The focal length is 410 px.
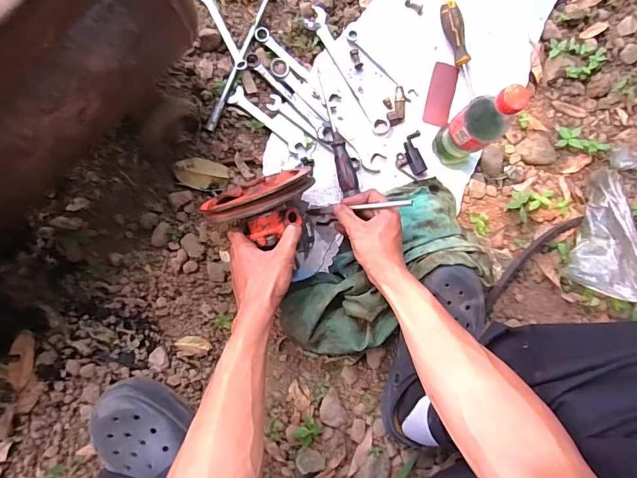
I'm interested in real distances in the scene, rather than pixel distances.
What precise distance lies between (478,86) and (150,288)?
22.69 inches

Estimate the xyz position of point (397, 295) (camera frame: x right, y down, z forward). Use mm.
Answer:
(91, 65, 466)

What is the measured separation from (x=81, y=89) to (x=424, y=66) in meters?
0.47

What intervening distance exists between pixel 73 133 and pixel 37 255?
0.25 meters

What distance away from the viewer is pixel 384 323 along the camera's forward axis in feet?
1.87

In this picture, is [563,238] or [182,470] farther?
[563,238]

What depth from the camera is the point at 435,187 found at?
0.61 metres

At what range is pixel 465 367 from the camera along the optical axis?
0.38m

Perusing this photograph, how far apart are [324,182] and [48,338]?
1.433 ft

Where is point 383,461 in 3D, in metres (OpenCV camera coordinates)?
(0.097, 0.325, 0.599)

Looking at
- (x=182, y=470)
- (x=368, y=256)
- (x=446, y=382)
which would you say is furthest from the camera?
(x=368, y=256)

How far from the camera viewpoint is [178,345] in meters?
0.60

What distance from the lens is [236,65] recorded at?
24.60 inches

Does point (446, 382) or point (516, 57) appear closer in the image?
point (446, 382)

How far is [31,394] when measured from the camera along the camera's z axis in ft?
1.91

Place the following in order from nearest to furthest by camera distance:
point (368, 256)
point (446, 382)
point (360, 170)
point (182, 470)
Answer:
1. point (182, 470)
2. point (446, 382)
3. point (368, 256)
4. point (360, 170)

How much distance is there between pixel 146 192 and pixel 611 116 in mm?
757

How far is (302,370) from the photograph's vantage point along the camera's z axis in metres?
0.62

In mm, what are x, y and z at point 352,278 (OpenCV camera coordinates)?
(46, 52, 542)

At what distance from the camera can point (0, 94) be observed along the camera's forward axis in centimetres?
36.7

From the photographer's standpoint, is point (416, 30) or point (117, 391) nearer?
point (117, 391)

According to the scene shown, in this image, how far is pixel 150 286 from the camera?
1.977 feet

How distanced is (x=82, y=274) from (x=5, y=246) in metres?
0.12
